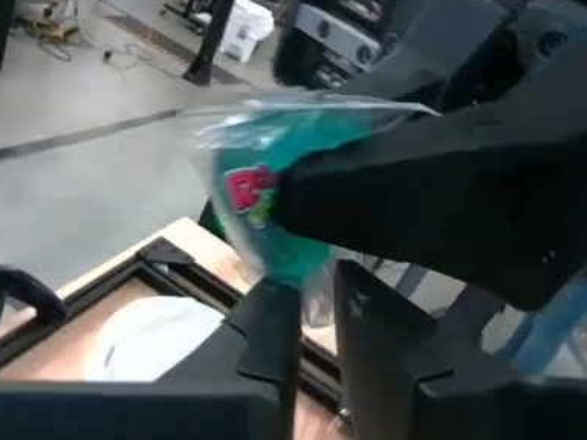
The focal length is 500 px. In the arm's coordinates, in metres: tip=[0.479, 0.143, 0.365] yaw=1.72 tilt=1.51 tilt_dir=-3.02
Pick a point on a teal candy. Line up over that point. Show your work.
Teal candy: pixel (320, 129)
Spot straight below the gripper: (322, 285)
Error right in the picture ≈ -0.018 m
Error up in the picture ≈ -0.010 m (measured parallel to the ground, though from here the point appears above the landing spot)
Picture right, in the arm's axes = (cos(yaw), sin(yaw)) = (cos(1.72), sin(1.72)) = (-0.149, 0.989)
Picture up, in the arm's axes = (-sin(yaw), cos(yaw)) = (-0.989, -0.149)
Move = error right × picture right + error up × picture up = -0.018 × (-0.149, 0.989) + (-0.010) × (-0.989, -0.149) = (0.013, -0.016) m
Target = tip + move = (0.479, 0.143) + (0.013, -0.016) = (0.492, 0.127) m
Length of the move = √(0.013² + (-0.016)²) = 0.021 m
Lined up already (within 0.02 m)? 0.021 ≥ 0.02, so no
